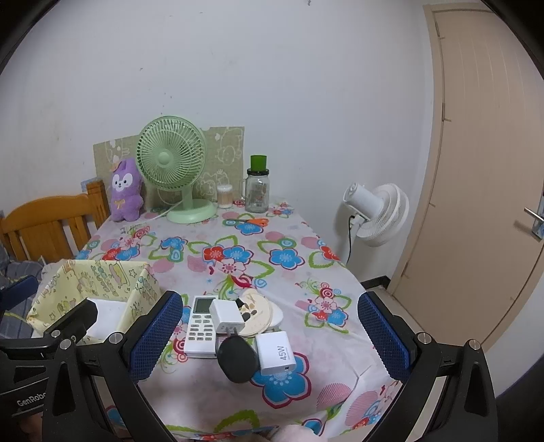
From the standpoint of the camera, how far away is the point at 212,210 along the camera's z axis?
2.195 feet

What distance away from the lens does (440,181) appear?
858 mm

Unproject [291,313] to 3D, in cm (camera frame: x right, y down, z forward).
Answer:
(3.5, 13.5, 33.1)

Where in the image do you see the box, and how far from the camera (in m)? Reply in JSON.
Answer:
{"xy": [95, 275], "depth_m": 0.274}

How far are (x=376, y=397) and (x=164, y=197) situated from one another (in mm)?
837

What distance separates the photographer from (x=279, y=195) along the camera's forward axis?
842mm

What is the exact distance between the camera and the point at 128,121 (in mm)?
539

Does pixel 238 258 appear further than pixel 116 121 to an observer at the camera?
No

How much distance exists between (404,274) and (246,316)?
1.306m

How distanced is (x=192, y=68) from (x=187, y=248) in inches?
23.87

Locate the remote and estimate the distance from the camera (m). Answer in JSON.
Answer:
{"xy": [201, 322], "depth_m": 0.276}

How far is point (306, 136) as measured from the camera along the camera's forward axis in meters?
0.751

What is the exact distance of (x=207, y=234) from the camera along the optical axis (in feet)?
1.819

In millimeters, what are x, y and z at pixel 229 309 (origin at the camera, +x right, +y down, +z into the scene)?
(-59, 111, 286)

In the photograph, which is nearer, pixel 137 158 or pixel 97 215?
pixel 137 158

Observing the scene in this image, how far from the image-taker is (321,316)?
328 millimetres

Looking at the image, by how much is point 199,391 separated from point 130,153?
0.755 meters

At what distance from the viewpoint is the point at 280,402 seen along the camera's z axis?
19.6 centimetres
